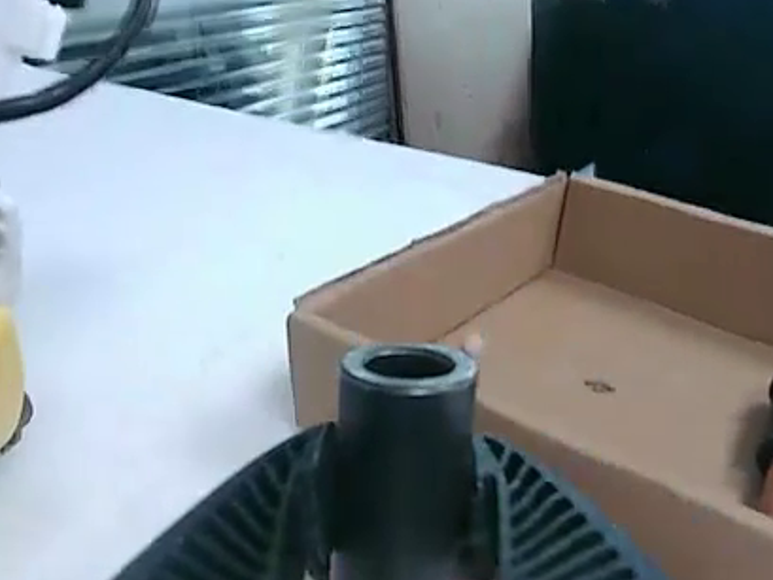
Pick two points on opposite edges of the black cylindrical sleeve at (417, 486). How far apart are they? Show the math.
Actual size ~ 2.0 cm
Edges: (334, 483), (472, 488)
Apparent size = sqrt((472 - 334)**2 + (488 - 483)**2) = 138 px
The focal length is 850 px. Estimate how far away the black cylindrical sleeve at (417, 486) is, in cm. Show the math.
Distance from the camera = focal length * actual size / apparent size = 850 * 2.0 / 138 = 12.3 cm
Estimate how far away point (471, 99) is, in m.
1.397
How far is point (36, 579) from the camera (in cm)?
21.9
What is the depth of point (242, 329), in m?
0.347
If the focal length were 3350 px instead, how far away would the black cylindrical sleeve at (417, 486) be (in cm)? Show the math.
Distance from the camera = focal length * actual size / apparent size = 3350 * 2.0 / 138 = 48.6 cm
